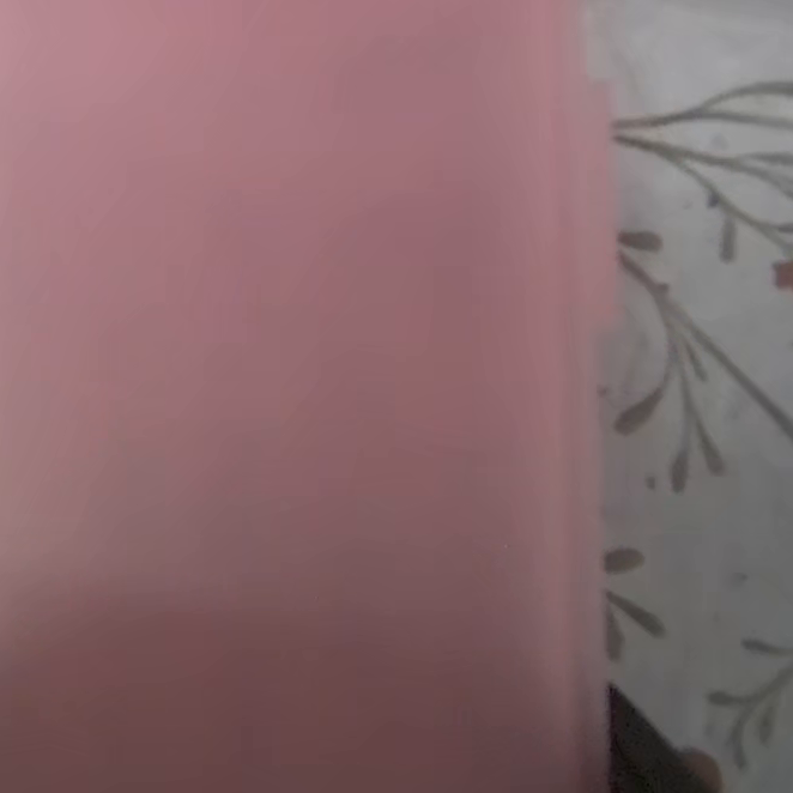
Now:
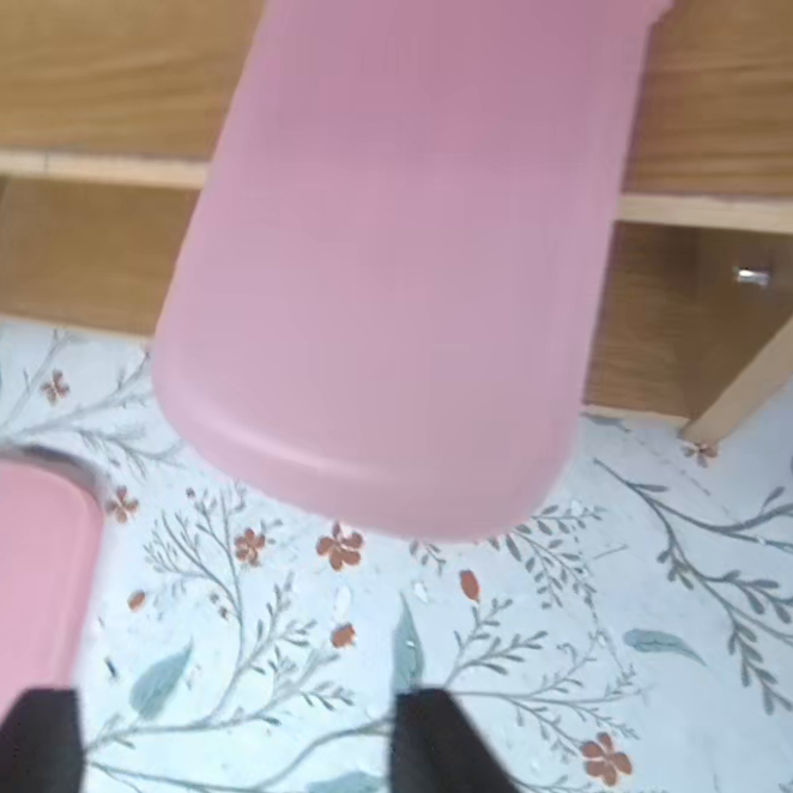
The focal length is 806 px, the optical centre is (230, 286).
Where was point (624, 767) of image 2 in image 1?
out of view
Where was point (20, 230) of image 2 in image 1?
out of view
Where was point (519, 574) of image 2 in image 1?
out of view
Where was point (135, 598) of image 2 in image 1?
out of view
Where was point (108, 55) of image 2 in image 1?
out of view
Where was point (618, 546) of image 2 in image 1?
out of view
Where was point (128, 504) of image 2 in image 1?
out of view
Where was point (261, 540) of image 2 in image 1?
out of view
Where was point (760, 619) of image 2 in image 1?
out of view
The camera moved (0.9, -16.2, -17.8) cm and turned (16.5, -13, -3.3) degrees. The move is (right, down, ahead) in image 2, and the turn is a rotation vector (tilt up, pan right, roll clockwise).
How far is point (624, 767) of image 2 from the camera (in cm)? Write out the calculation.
Same point in image 1: out of view, so can't triangulate
Depth ≈ 26.4 cm
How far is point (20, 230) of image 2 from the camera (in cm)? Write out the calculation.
Same point in image 1: out of view, so can't triangulate
Depth ≈ 39.1 cm
